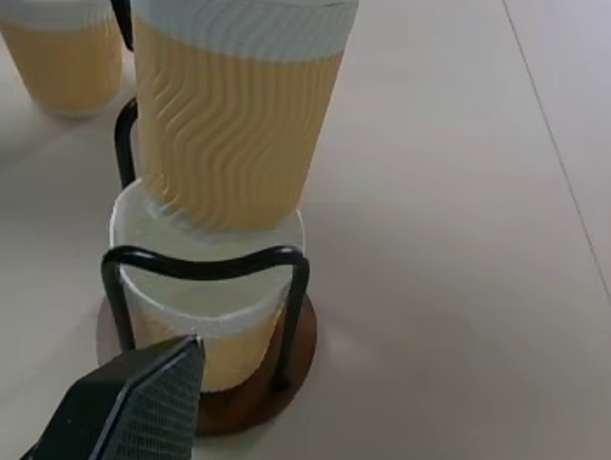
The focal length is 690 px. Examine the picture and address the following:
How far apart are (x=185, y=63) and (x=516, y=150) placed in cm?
30.4

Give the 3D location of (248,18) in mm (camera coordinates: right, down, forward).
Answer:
(-14, -51, 172)

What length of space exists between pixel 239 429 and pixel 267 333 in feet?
0.185

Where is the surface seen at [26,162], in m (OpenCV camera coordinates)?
(-0.150, -0.036, 0.383)

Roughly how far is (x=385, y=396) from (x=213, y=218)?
145mm

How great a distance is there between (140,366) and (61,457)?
0.73 inches

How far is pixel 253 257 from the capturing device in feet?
0.720

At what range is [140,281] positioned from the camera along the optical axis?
0.229m

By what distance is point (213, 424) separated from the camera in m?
0.296

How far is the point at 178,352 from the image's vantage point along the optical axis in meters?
0.094

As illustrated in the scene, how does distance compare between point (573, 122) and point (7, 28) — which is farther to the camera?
point (573, 122)

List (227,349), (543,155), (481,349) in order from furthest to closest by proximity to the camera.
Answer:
(543,155) → (481,349) → (227,349)

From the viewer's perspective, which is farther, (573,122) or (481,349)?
(573,122)

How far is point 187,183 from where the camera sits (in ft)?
0.709

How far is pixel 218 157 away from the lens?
205 mm

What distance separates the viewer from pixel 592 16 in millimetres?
539

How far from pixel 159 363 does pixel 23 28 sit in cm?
31.7

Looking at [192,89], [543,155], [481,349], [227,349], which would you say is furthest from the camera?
[543,155]

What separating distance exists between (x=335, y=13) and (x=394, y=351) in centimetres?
20.0

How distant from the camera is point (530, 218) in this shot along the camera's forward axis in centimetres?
40.6

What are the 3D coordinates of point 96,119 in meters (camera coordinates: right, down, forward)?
(-0.119, -0.063, 0.407)

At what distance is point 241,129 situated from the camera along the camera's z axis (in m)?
0.197

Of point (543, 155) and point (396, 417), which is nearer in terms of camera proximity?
point (396, 417)
